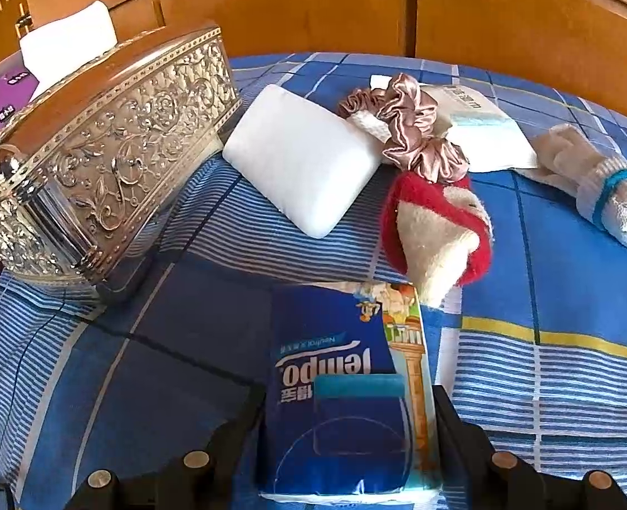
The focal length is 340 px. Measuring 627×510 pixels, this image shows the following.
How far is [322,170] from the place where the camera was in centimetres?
15.7

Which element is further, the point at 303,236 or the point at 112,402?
the point at 303,236

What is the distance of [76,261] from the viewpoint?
12.0 centimetres

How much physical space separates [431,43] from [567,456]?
466mm

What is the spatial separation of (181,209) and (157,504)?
16.7 cm

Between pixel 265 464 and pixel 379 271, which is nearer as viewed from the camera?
pixel 265 464

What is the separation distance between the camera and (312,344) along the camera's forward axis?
10.3cm

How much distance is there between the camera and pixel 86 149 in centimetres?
11.3

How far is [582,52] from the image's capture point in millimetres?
286

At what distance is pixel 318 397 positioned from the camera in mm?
91

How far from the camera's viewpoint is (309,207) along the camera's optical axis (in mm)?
160

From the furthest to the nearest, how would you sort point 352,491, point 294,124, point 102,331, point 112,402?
point 294,124
point 102,331
point 112,402
point 352,491

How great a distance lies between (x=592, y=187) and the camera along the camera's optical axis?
151 millimetres

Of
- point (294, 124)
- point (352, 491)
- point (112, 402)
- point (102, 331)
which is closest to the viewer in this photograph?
point (352, 491)

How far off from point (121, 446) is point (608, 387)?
0.681 feet

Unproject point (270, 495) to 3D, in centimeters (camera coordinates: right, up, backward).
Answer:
(-1.4, -6.5, -7.7)

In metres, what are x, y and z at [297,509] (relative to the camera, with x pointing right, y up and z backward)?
(-0.008, -0.082, -0.090)

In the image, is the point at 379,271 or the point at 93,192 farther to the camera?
the point at 379,271

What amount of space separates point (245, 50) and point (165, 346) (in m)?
0.479

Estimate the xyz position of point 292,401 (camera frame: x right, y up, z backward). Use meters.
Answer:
(-0.007, -0.042, -0.092)

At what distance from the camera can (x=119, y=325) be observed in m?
0.142

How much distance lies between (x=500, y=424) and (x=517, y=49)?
17.84 inches

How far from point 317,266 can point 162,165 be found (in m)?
0.094
